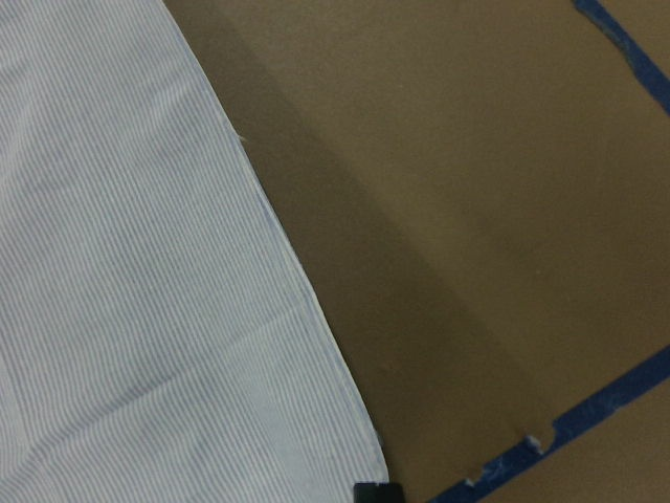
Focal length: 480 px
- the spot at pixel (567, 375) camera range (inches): 7.7
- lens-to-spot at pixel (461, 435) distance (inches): 7.8
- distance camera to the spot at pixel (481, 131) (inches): 8.4
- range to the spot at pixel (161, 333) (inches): 8.5
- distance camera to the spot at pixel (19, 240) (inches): 9.3
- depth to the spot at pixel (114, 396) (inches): 8.4
